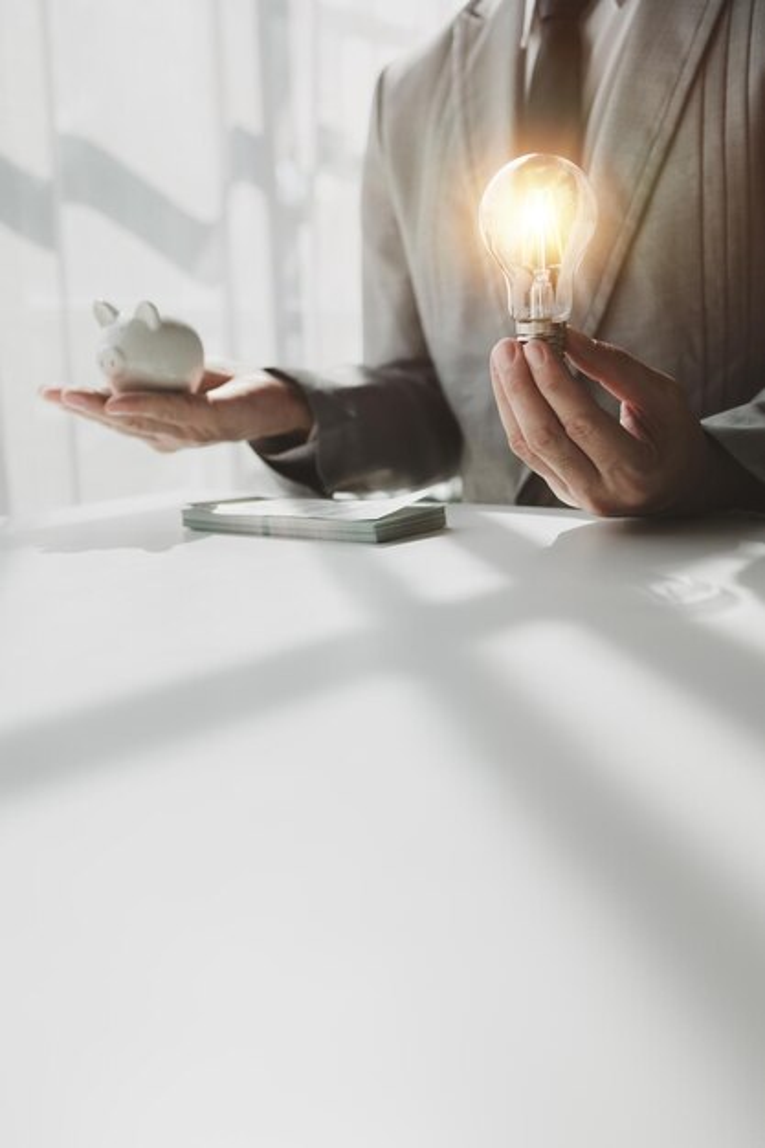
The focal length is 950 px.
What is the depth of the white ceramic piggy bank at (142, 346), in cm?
65.8
